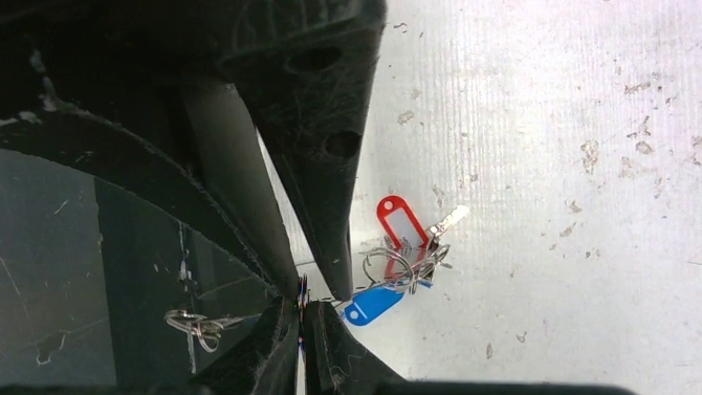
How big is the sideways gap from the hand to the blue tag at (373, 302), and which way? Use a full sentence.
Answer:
Lining my fingers up with the blue tag at (373, 302) takes a sideways move of 1.9 inches to the right.
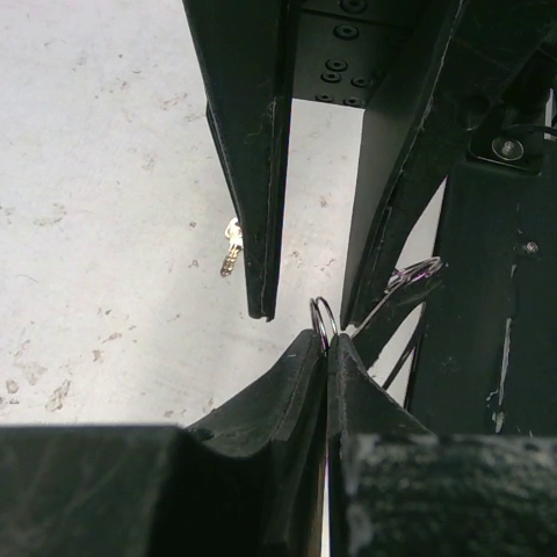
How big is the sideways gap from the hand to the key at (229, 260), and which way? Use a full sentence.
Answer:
Lining my fingers up with the key at (229, 260) takes a sideways move of 3.4 inches to the left.
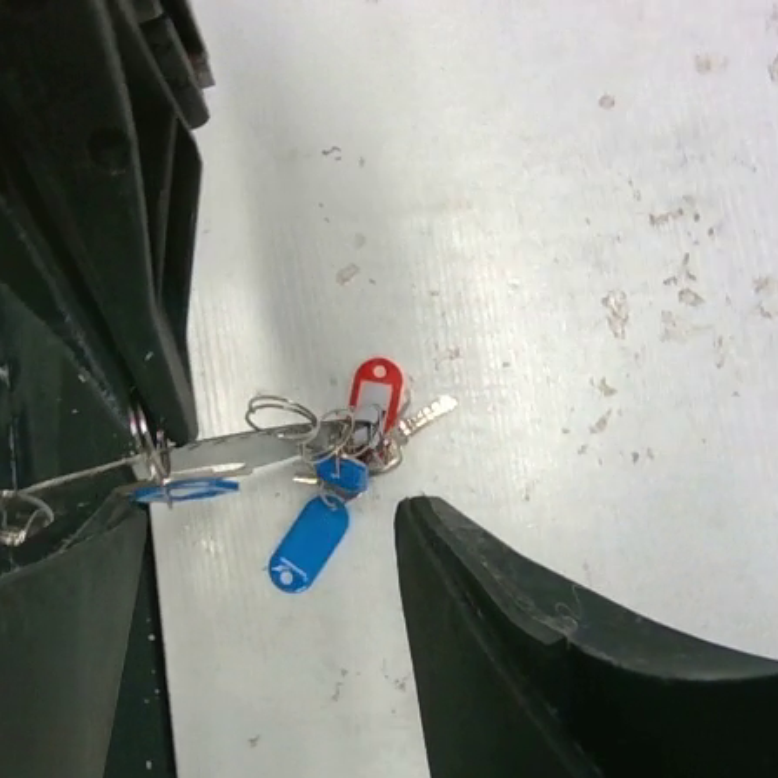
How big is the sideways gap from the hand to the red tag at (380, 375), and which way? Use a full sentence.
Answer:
Lining my fingers up with the red tag at (380, 375) takes a sideways move of 2.0 inches to the right.
